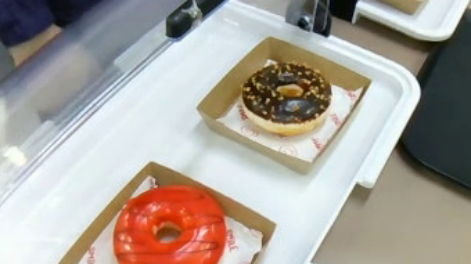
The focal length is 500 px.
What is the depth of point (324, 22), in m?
0.548
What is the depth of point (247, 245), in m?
0.422
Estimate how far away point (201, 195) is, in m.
0.414
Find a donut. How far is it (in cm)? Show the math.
Location: (169, 232)
Endpoints: (114, 237), (225, 237)
Span in pixels = 225 − 114 = 111 px
True span ≈ 8.9 cm
Depth = focal length × true span ÷ span in pixels = 500 × 8.9 ÷ 111 = 40.1 cm
